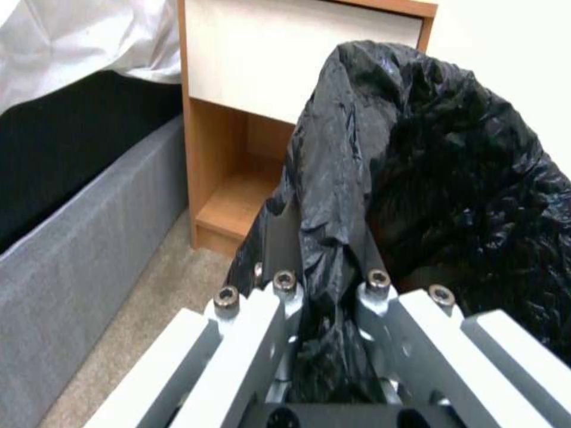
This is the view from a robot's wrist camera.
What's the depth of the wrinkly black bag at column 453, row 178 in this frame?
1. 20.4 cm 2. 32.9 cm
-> 1
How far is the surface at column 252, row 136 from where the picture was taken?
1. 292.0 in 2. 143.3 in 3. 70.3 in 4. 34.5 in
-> 4
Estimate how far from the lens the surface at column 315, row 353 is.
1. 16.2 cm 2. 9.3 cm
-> 2
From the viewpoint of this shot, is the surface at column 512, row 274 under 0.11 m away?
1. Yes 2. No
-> 2
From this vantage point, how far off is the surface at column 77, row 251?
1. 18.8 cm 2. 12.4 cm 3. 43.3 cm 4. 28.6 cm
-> 3
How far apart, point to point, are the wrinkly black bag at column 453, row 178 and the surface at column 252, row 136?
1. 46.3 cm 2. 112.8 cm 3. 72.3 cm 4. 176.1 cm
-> 3
